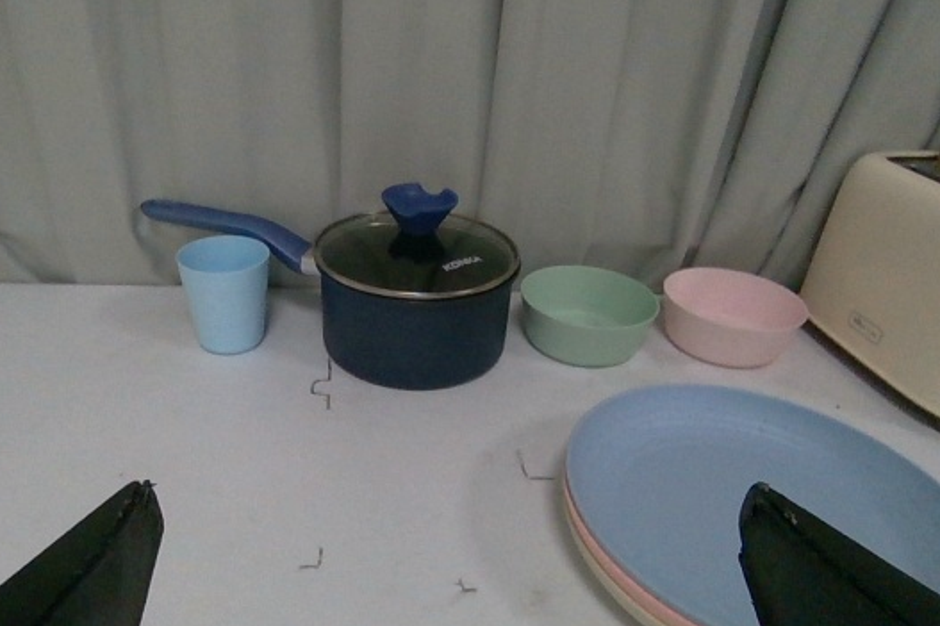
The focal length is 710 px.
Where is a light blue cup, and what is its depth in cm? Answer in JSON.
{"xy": [222, 266], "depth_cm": 62.0}
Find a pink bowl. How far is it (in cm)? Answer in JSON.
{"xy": [746, 302], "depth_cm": 66.8}
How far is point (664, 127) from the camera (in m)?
0.61
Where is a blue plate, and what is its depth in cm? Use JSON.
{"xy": [666, 461], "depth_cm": 48.0}
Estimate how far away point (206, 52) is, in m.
0.56
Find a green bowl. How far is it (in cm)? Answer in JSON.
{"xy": [571, 327], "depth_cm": 58.6}
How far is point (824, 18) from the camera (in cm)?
55.2
